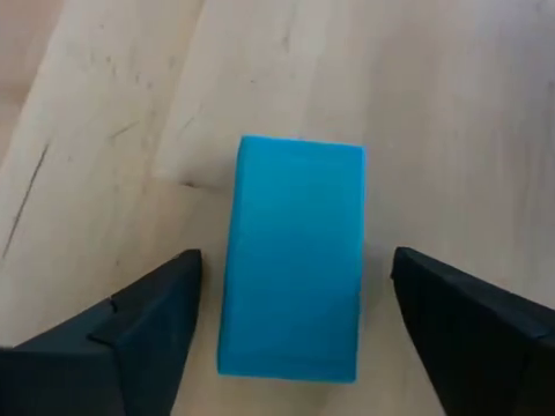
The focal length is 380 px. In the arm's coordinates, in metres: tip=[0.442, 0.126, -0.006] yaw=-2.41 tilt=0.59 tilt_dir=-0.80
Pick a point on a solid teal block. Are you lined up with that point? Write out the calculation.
Solid teal block: at (293, 257)
Where the gripper would land: (306, 268)
Gap right in the picture ≈ -0.004 m
Gap up in the picture ≈ 0.003 m
Picture right, in the arm's axes = (cos(yaw), sin(yaw)) = (cos(-2.41), sin(-2.41)) = (-0.744, -0.668)
Picture up, in the arm's axes = (-sin(yaw), cos(yaw)) = (0.668, -0.744)
Move = gap right × picture right + gap up × picture up = -0.004 × (-0.744, -0.668) + 0.003 × (0.668, -0.744) = (0.005, 0.000) m
Goal = tip + move = (0.442, 0.126) + (0.005, 0.000) = (0.447, 0.126) m
Distance to move = √(0.005² + 0.000²) = 0.005 m
Lined up (within 0.02 m)? 0.005 < 0.02, so yes
